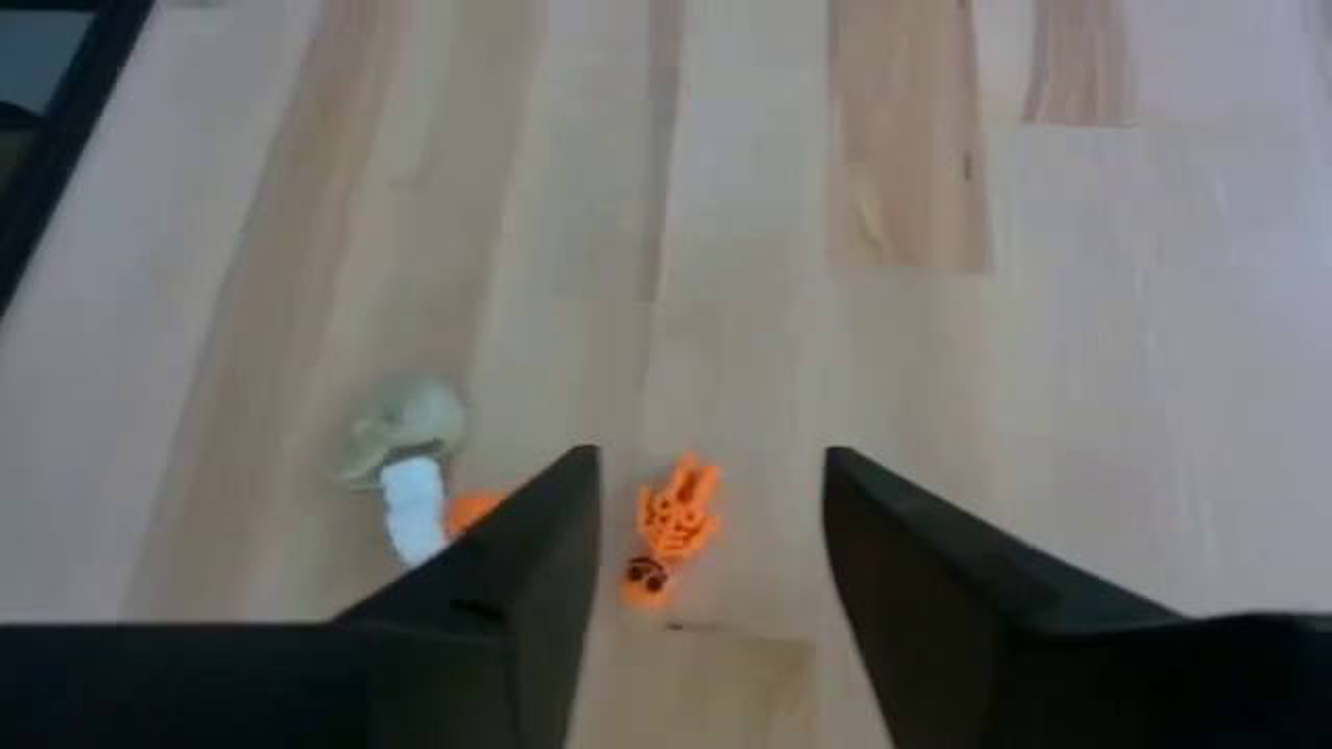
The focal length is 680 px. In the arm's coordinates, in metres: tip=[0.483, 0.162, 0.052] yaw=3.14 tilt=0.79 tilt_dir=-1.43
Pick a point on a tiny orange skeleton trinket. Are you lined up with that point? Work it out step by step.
Tiny orange skeleton trinket: at (677, 521)
Where the gripper would land if it went straight down: (737, 542)
Gap right in the image ≈ -0.013 m
Gap up in the image ≈ 0.004 m
Image right, in the arm's axes = (cos(yaw), sin(yaw)) = (cos(3.14), sin(3.14)) = (-1.000, 0.002)
Image up, in the arm's axes = (-sin(yaw), cos(yaw)) = (-0.002, -1.000)
Move = gap right · image right + gap up · image up = -0.013 · (-1.000, 0.002) + 0.004 · (-0.002, -1.000) = (0.013, -0.004) m
New position = tip + move = (0.483, 0.162) + (0.013, -0.004) = (0.496, 0.158) m
Distance to move = √(0.013² + (-0.004)²) = 0.014 m
Lined up (within 0.02 m)? 0.014 < 0.02, so yes
